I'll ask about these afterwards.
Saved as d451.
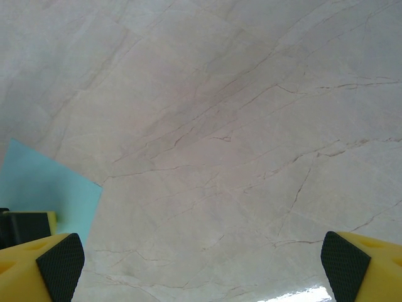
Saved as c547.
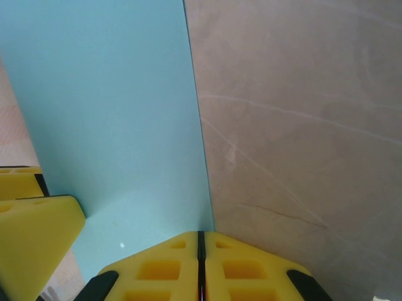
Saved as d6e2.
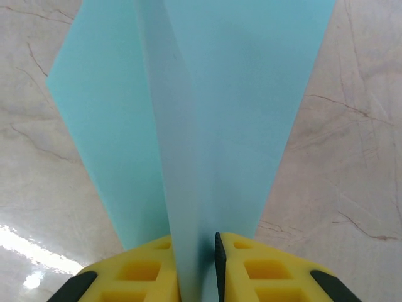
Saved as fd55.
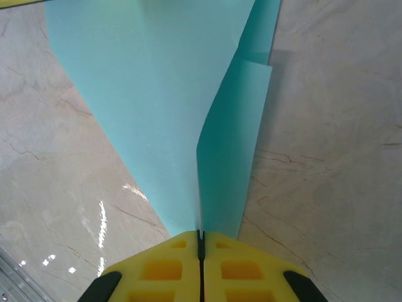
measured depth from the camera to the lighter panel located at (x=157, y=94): 8.9 cm
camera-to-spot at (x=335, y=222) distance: 7.2 cm
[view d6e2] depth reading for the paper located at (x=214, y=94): 9.8 cm
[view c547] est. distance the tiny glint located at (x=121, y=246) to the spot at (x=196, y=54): 9.4 cm
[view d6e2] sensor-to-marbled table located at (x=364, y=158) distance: 10.6 cm
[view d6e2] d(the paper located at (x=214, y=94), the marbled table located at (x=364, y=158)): 7.1 cm
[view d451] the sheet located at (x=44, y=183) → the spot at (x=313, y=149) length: 32.5 cm
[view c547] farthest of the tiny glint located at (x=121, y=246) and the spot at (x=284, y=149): the tiny glint located at (x=121, y=246)
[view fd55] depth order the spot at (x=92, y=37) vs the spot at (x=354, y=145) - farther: the spot at (x=92, y=37)
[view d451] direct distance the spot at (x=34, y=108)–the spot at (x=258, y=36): 31.2 cm
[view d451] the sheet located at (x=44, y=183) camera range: 32.4 cm
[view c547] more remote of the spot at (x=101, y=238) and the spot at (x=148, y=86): the spot at (x=101, y=238)
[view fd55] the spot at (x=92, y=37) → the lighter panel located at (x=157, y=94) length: 3.8 cm
